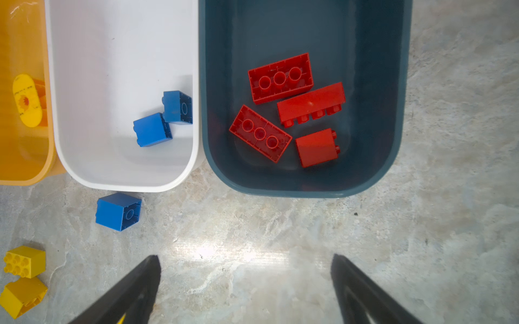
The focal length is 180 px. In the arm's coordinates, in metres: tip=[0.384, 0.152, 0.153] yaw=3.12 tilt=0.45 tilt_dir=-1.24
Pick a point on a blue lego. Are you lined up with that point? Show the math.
Blue lego: at (177, 101)
Spot straight below the gripper: (261, 198)
Error right in the image ~ -0.091 m
Error up in the image ~ 0.108 m
Image right, in the arm's axes = (cos(yaw), sin(yaw)) = (cos(3.12), sin(3.12)) = (-1.000, 0.022)
Image up, in the arm's axes = (-sin(yaw), cos(yaw)) = (-0.022, -1.000)
Move = error right * image right + error up * image up = -0.091 * (-1.000, 0.022) + 0.108 * (-0.022, -1.000) = (0.089, -0.110) m
Goal = tip + move = (0.384, 0.152) + (0.089, -0.110) = (0.473, 0.042) m
Distance to move = sqrt(0.089**2 + (-0.110)**2) = 0.141 m
Lined up (within 0.02 m)? 0.141 >= 0.02, so no
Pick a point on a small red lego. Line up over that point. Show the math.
Small red lego: at (318, 150)
Spot straight below the gripper: (261, 198)
Error right in the image ~ 0.063 m
Error up in the image ~ 0.057 m
Image right, in the arm's axes = (cos(yaw), sin(yaw)) = (cos(3.12), sin(3.12)) = (-1.000, 0.022)
Image up, in the arm's axes = (-sin(yaw), cos(yaw)) = (-0.022, -1.000)
Move = error right * image right + error up * image up = 0.063 * (-1.000, 0.022) + 0.057 * (-0.022, -1.000) = (-0.064, -0.056) m
Goal = tip + move = (0.384, 0.152) + (-0.064, -0.056) = (0.320, 0.096) m
Distance to move = sqrt((-0.064)**2 + (-0.056)**2) = 0.085 m
Lined up before moving (within 0.02 m)? 0.085 >= 0.02, so no
